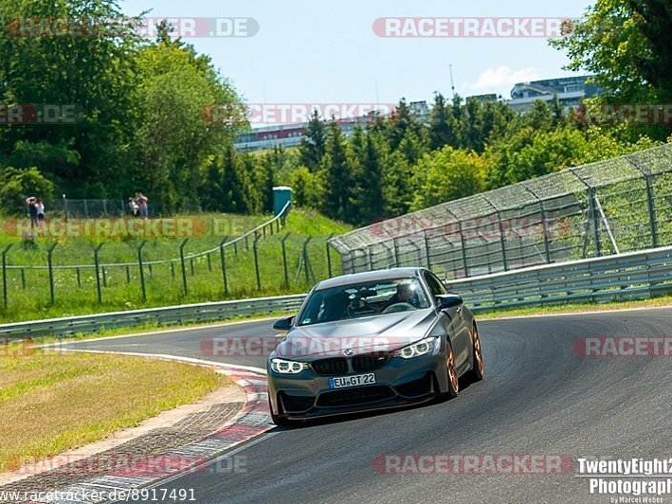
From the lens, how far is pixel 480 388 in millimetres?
11796

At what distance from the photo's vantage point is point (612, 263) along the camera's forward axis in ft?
80.3

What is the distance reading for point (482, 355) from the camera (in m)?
15.7

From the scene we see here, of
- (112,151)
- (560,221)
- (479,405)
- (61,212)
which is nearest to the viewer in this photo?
(479,405)

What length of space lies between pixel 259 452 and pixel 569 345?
6734 mm

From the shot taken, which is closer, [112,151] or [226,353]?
[226,353]

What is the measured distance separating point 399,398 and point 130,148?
70.0 metres

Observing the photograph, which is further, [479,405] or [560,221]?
[560,221]

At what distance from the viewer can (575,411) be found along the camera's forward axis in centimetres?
940

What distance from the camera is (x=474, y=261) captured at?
34.5 metres

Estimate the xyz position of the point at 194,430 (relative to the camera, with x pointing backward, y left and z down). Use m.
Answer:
(-11.51, 1.45, 1.84)

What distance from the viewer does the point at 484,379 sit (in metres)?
12.7

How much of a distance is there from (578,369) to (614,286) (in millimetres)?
12855

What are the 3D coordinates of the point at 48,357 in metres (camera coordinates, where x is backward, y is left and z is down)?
(-27.44, 7.05, 2.60)

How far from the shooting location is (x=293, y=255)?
178ft

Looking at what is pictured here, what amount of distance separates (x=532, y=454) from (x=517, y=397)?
2946mm

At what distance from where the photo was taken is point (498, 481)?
7117 mm

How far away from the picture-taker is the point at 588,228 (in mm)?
28059

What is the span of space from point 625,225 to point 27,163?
51176 millimetres

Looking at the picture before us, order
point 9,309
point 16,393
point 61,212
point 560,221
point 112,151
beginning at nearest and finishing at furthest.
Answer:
point 16,393 → point 560,221 → point 9,309 → point 61,212 → point 112,151

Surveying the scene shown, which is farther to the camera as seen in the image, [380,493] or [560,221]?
[560,221]

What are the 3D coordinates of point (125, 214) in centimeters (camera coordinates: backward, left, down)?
(-6390, 1202, -214)

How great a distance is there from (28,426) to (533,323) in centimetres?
1050
